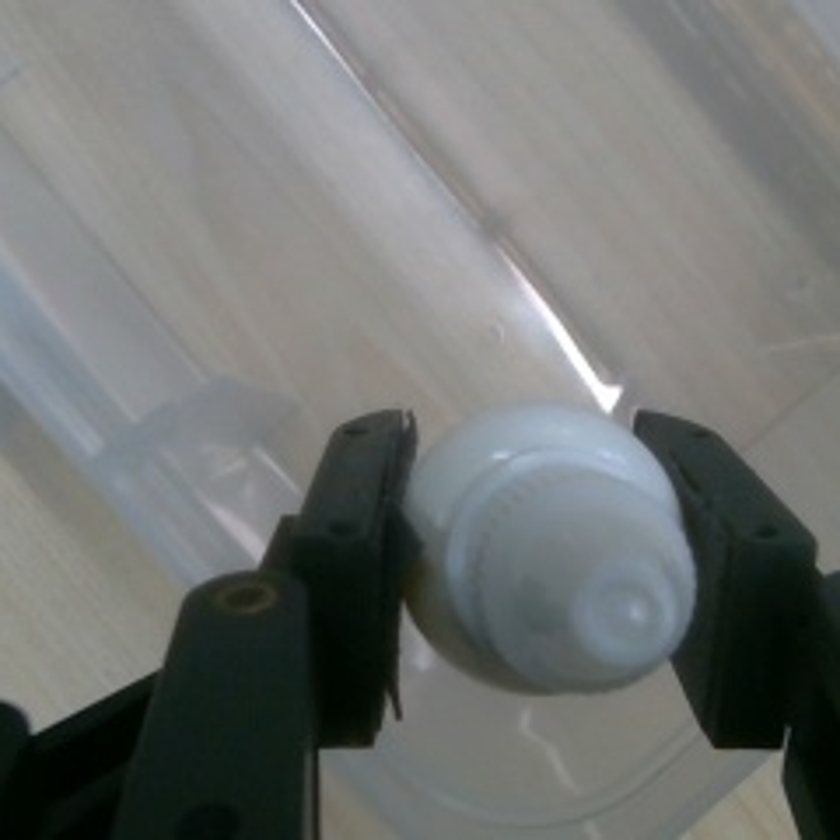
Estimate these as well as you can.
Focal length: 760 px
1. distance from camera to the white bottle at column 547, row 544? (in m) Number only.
0.074
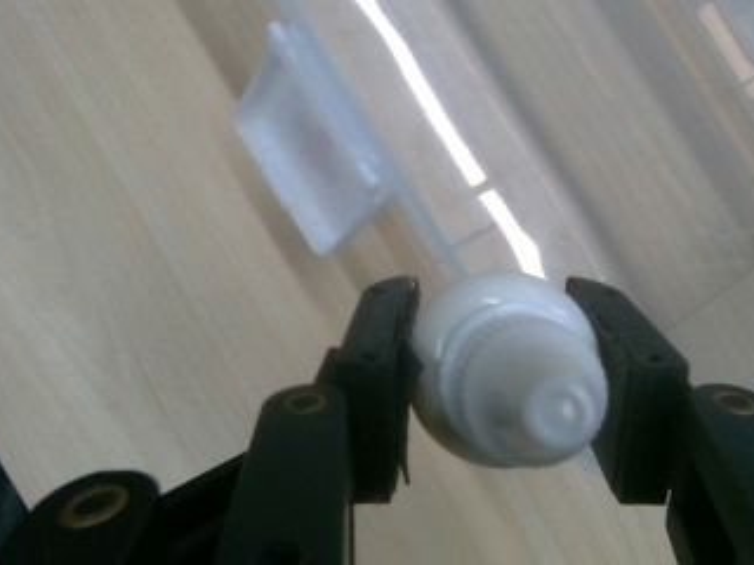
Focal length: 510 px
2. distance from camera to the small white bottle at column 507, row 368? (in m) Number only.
0.074
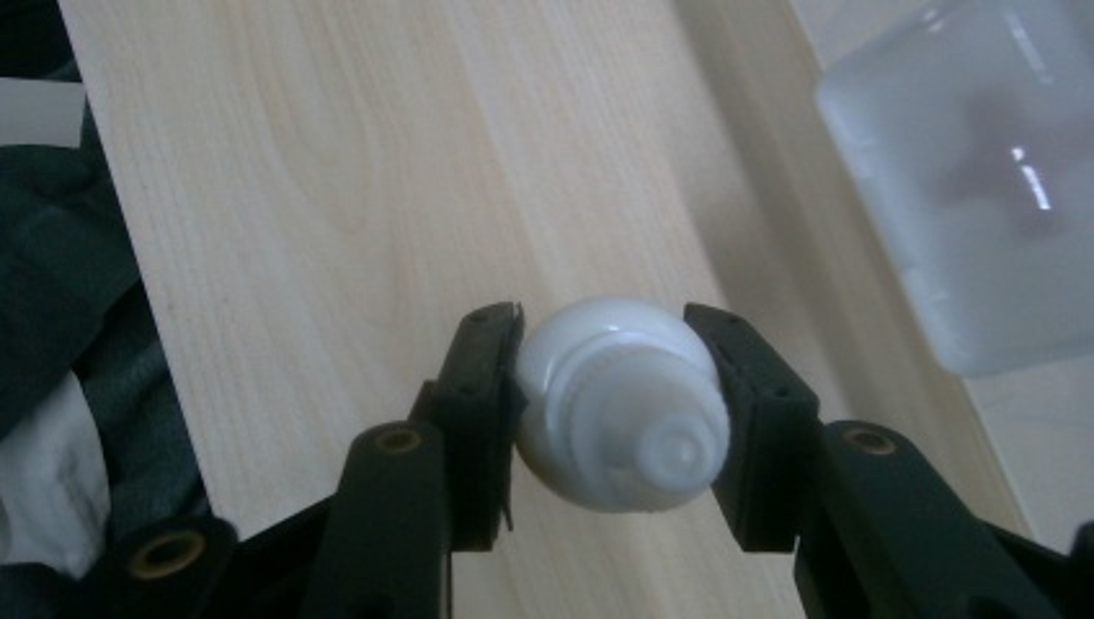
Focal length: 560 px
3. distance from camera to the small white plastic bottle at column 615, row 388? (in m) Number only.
0.075
